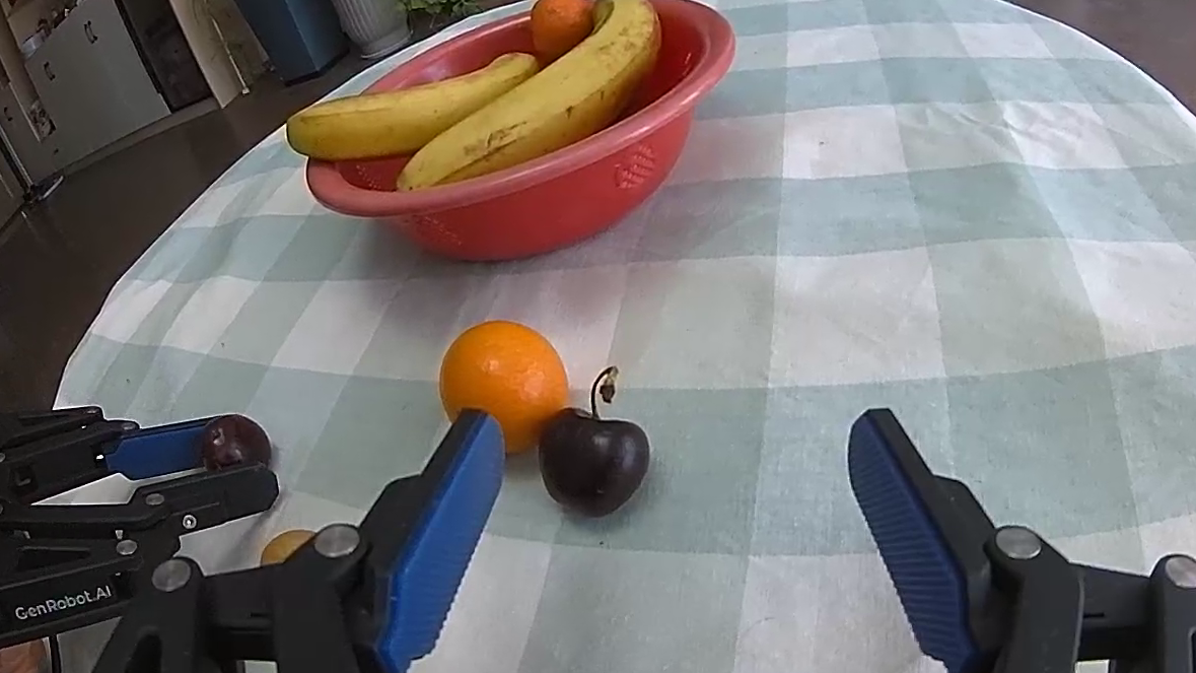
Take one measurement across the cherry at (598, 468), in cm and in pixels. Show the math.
Physical size ≈ 3.0 cm
Endpoints: (571, 407), (617, 510)
Size in pixels = √((617 - 571)² + (510 - 407)²) = 113 px
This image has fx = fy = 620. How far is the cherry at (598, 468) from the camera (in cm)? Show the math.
Depth = focal length · physical size / size in pixels = 620 · 3.0 / 113 = 16.5 cm
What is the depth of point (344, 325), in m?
0.244
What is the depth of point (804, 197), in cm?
24.3
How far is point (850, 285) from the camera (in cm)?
20.2
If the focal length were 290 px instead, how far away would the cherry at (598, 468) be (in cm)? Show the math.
Depth = focal length · physical size / size in pixels = 290 · 3.0 / 113 = 7.7 cm
